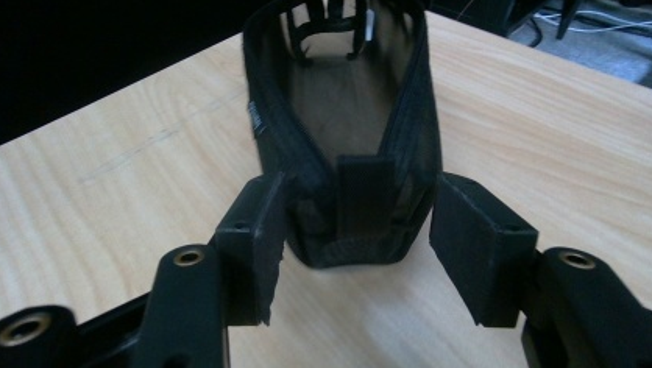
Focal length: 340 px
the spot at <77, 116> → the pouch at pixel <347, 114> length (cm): 21.1
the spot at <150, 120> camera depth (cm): 25.5
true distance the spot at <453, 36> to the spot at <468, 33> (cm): 1.7
